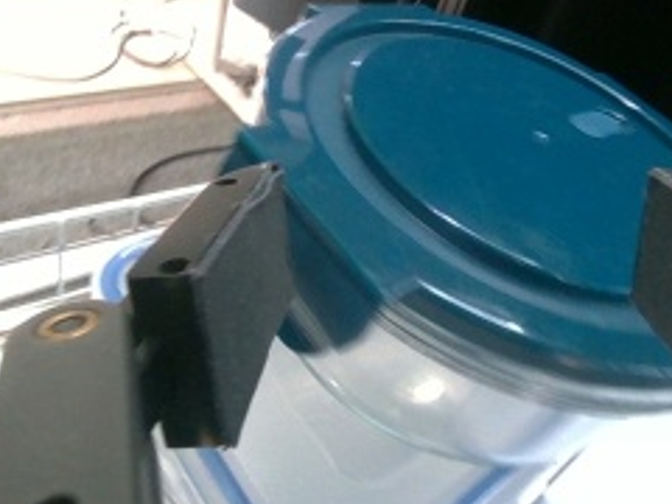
(1) Not the pixel distance, the real one: how far is the blue lid at column 488, row 155 from point column 15, row 105? (in centimetres)
Solution: 179.4 centimeters.
(2) Quick one: depth of the blue lid at column 488, row 155? (in centimetres)
Solution: 15.8 centimeters.
(3) Less than 100 centimeters between the lens and point column 23, row 177? (Y/N)
Solution: N.
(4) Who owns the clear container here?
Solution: Can't tell from the photo.
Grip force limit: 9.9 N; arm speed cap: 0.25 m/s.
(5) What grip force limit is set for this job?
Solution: 9.9 N
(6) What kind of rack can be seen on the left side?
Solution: There is a white wire rack on the left.
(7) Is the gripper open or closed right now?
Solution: The gripper is open, with its jaws wide apart.
